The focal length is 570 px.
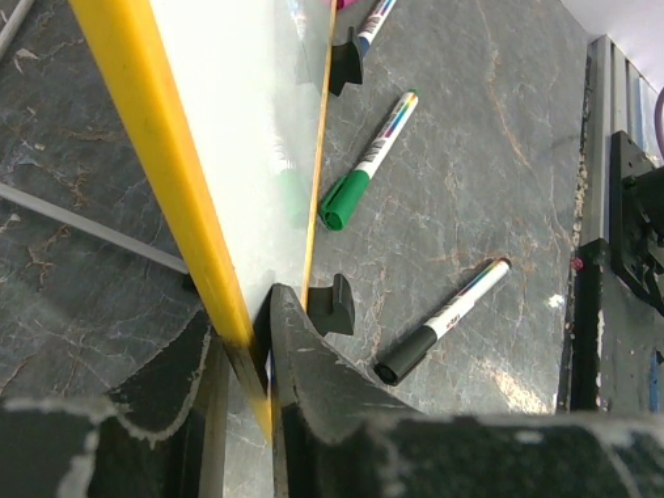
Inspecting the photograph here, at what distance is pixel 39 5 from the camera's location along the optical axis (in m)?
0.220

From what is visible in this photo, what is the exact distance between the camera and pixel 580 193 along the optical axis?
50.3 centimetres

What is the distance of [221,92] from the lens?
0.276 ft

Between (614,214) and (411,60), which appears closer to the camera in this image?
(411,60)

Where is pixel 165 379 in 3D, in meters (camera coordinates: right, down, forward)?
(-0.025, 0.020, 0.085)

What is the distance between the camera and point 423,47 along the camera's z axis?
424 mm

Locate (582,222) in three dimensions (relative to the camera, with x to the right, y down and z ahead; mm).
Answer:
(198, -22, 483)

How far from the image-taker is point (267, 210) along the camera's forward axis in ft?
0.435

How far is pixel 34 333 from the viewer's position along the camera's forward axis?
17.4 centimetres

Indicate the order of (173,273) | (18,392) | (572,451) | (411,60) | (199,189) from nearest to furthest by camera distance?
1. (572,451)
2. (199,189)
3. (18,392)
4. (173,273)
5. (411,60)

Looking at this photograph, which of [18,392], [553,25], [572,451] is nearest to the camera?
[572,451]

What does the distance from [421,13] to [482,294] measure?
23.5 centimetres

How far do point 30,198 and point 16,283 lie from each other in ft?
0.104

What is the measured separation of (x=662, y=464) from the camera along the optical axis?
0.115 feet

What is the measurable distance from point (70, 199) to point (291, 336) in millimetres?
133

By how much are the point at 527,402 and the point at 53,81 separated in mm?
294

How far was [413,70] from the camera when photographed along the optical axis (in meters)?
0.400

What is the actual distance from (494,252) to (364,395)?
0.310 meters

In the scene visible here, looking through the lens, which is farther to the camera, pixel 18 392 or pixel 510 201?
pixel 510 201

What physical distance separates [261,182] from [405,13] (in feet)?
1.152

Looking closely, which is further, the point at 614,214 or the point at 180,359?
the point at 614,214

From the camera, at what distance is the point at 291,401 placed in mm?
80

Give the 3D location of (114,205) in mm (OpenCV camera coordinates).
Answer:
(-84, -17, 210)
